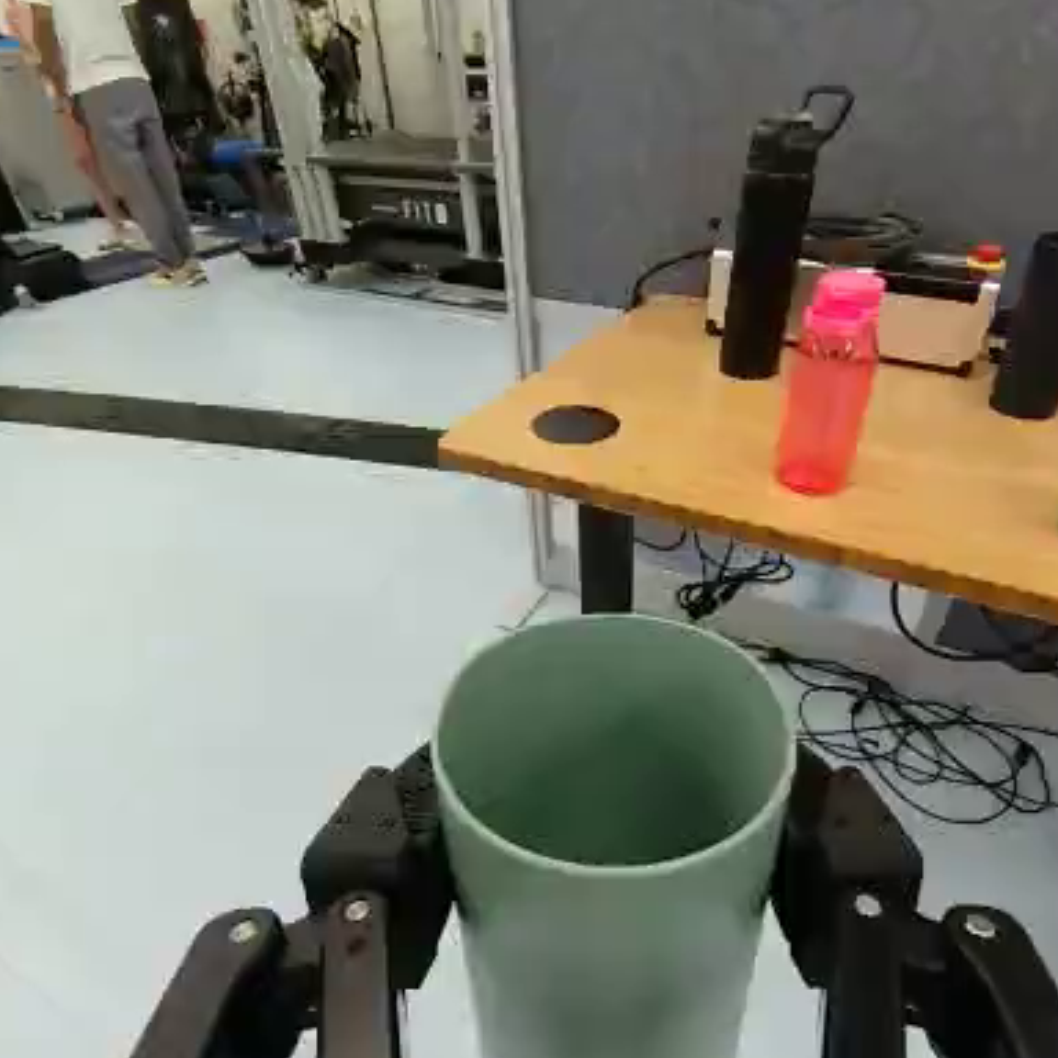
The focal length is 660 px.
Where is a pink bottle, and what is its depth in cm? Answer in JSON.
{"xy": [833, 359], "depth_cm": 50.0}
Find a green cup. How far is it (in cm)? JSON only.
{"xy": [613, 750], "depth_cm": 18.3}
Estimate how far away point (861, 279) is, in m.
0.493
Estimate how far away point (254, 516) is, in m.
1.822
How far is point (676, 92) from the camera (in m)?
0.929
